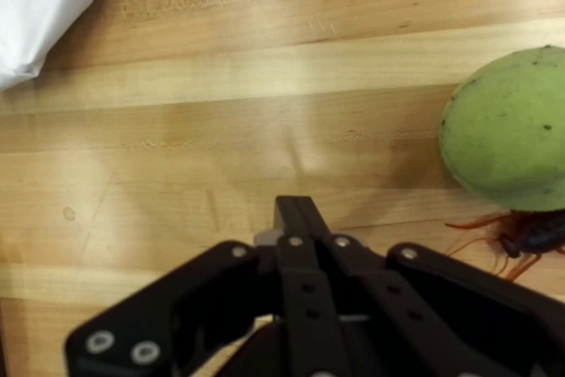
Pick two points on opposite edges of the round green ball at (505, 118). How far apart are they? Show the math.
Real size ≈ 5.9 cm
Opposite edges: (505, 56), (505, 207)
Size in the image = 207 - 56 = 151 px
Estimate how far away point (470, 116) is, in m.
0.15
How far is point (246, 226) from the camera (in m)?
0.23
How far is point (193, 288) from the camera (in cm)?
10.0
